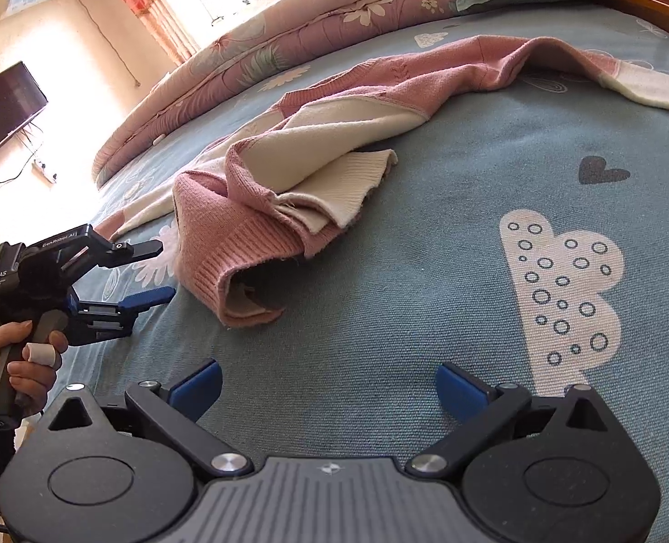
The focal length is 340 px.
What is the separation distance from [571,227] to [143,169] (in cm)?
101.3

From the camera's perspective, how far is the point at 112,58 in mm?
1835

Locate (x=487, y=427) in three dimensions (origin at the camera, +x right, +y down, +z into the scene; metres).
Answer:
(0.036, 0.036, 0.067)

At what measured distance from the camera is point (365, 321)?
18.6cm

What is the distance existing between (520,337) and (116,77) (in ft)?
9.652

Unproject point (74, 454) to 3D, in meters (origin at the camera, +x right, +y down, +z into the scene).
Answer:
(-0.052, 0.036, 0.045)

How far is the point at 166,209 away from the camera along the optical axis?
473 mm

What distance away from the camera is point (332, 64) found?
2.215 ft

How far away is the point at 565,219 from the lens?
0.548 feet

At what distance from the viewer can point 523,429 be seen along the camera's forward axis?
3.08 inches

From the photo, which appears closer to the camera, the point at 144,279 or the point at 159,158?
the point at 144,279

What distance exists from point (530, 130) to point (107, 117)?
2.600m

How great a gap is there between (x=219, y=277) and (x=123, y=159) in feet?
4.611

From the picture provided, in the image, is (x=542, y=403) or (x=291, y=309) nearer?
(x=542, y=403)

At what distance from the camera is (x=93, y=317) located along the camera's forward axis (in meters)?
0.268

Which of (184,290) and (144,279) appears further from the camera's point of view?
(144,279)

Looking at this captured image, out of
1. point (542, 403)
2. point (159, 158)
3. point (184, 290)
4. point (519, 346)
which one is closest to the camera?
point (542, 403)

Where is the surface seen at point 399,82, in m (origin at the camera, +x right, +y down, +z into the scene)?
(0.088, -0.258, 0.405)

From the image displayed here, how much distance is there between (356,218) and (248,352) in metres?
0.121

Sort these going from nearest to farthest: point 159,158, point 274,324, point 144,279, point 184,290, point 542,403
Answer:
point 542,403 < point 274,324 < point 184,290 < point 144,279 < point 159,158

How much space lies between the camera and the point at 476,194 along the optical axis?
0.215 metres

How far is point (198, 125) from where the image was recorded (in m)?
0.859

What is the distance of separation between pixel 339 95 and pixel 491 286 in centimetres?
24.9
